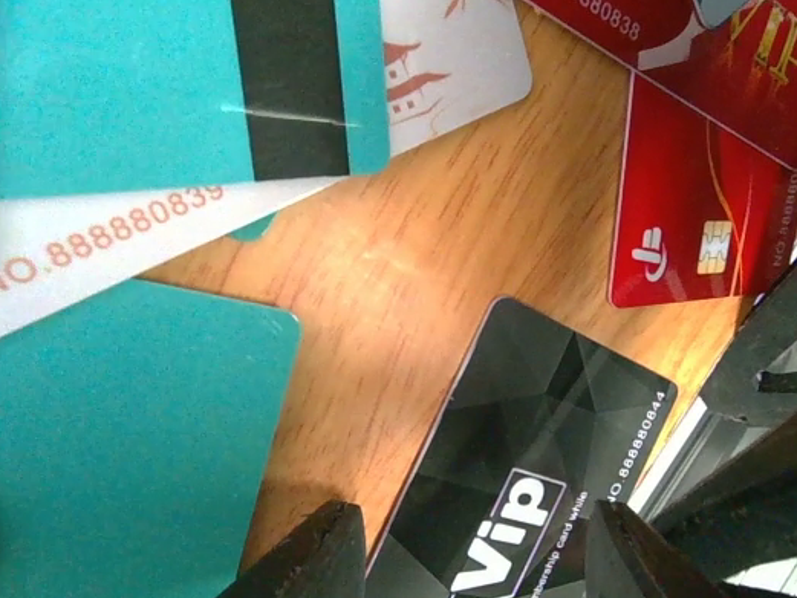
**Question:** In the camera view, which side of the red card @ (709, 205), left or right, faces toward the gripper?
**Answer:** left

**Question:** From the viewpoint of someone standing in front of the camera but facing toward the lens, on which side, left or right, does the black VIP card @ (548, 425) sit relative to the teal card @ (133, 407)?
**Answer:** left

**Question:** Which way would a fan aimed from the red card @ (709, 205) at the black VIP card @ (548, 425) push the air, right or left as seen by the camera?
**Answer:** left

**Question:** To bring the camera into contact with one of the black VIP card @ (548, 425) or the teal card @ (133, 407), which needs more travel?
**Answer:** the black VIP card

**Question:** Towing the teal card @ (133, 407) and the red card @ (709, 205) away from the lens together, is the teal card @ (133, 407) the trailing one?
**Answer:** yes

